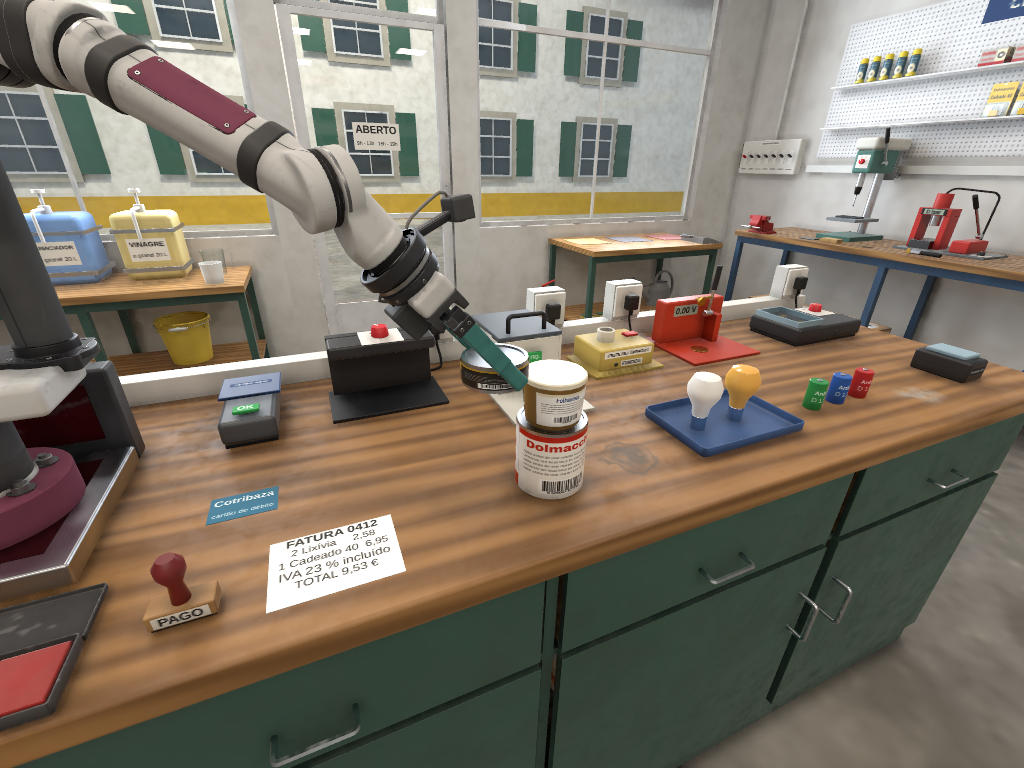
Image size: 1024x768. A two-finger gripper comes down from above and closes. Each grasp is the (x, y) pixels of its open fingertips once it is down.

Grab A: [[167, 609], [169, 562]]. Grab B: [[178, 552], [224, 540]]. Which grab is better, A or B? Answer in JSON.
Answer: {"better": "A", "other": "misses"}

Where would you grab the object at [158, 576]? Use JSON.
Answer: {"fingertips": [[147, 588], [199, 572]]}

